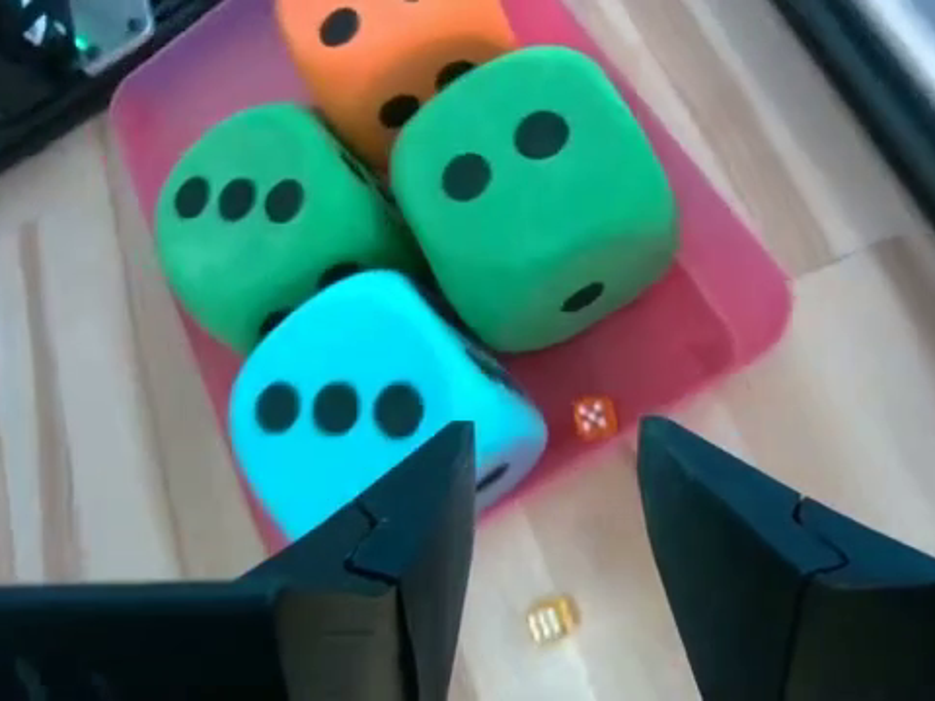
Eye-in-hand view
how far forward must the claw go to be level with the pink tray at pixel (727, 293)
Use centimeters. 14
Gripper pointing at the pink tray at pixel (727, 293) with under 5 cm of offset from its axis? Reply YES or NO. NO
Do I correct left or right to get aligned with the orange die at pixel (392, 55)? left
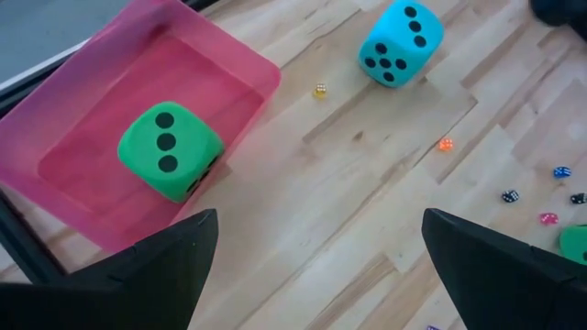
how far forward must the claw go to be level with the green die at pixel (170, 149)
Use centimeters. 17
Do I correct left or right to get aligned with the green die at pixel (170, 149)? left
